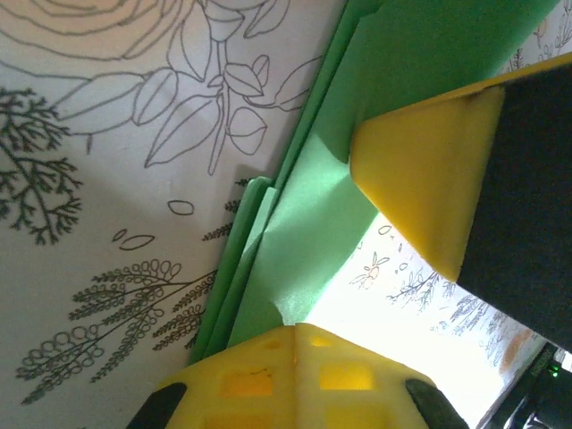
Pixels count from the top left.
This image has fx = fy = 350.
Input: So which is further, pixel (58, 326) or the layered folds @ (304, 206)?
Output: The layered folds @ (304, 206).
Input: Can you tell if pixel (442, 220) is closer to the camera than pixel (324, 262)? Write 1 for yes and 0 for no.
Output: 1
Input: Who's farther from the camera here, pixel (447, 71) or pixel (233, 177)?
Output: Pixel (447, 71).
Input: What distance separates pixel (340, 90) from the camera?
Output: 82 millimeters.
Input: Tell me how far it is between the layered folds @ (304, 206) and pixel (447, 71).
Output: 60 millimeters.
